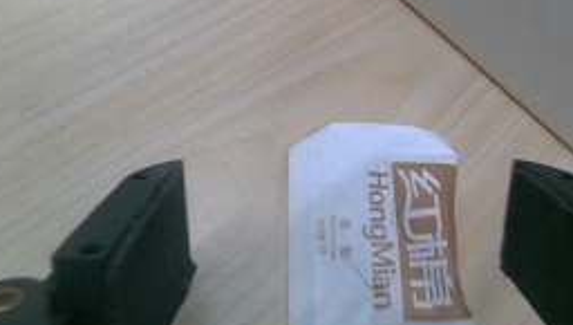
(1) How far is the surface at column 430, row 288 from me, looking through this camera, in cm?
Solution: 13.0 cm from the camera.
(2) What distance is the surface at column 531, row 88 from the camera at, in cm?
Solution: The surface at column 531, row 88 sits about 15.5 cm away.
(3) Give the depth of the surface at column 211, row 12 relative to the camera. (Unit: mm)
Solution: Depth: 162 mm.
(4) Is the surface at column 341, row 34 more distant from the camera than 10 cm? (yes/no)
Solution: yes
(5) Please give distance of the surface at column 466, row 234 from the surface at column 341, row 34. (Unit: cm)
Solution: Around 7.7 cm.
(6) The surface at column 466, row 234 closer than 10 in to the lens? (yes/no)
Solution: yes
